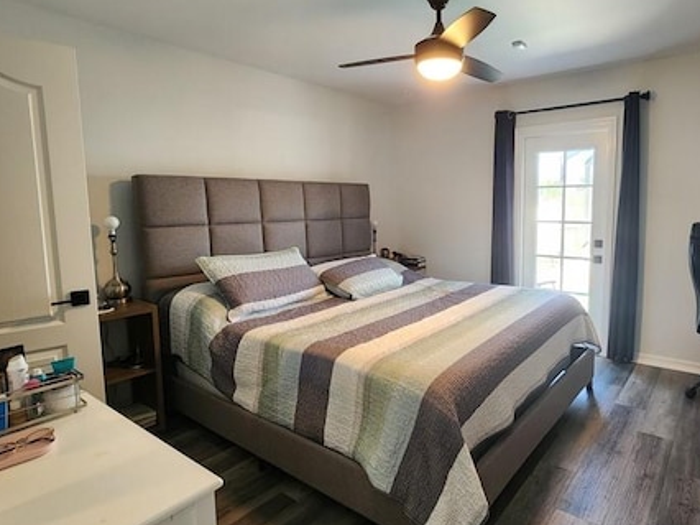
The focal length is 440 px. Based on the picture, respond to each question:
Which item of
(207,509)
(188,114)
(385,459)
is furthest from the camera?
(188,114)

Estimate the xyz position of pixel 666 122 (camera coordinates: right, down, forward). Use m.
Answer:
(2.50, -1.10, 3.07)

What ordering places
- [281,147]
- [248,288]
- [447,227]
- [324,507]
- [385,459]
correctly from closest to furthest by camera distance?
1. [385,459]
2. [324,507]
3. [248,288]
4. [281,147]
5. [447,227]

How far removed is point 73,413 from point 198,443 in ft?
4.74

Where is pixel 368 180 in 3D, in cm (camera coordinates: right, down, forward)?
(24, -90, 470)

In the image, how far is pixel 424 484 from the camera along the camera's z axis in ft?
5.23

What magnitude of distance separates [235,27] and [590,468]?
3.28 m

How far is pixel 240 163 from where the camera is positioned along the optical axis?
3.61 m

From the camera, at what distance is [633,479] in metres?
2.08

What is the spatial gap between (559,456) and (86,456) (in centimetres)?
220

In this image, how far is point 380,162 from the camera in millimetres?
4794

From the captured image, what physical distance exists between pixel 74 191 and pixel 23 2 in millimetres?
1272

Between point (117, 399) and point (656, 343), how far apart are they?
4.01 meters

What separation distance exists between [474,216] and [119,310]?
3152 mm

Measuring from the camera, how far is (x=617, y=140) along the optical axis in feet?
10.8

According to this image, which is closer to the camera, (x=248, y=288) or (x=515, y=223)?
(x=248, y=288)

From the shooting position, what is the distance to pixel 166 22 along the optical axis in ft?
9.04

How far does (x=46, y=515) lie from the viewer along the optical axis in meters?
1.04

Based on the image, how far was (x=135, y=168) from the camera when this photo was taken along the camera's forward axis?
10.1 feet

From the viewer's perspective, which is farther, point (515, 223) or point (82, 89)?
point (515, 223)

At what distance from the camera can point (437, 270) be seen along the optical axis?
187 inches

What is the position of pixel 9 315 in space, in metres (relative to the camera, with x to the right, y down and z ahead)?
(-1.40, 0.21, 2.06)

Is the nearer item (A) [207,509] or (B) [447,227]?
(A) [207,509]
